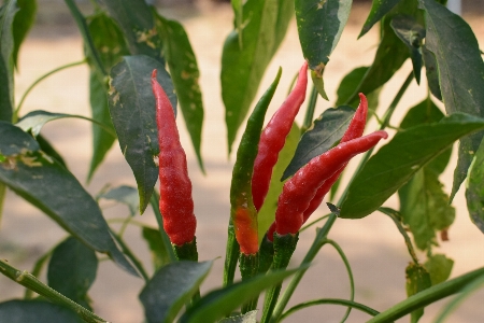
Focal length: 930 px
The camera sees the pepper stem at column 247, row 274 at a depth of 30.3 centimeters.
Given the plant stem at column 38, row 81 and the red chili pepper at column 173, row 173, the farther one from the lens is the plant stem.
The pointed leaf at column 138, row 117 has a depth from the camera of 30.7 centimeters.
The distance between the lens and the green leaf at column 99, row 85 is 46.1 centimeters.
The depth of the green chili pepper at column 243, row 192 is 29.3 centimeters.
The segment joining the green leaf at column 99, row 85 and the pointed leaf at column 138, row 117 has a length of 16.0 centimeters.
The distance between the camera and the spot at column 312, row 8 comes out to 29.0 centimeters.
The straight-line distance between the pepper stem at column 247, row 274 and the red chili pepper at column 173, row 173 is 4.1 centimeters.
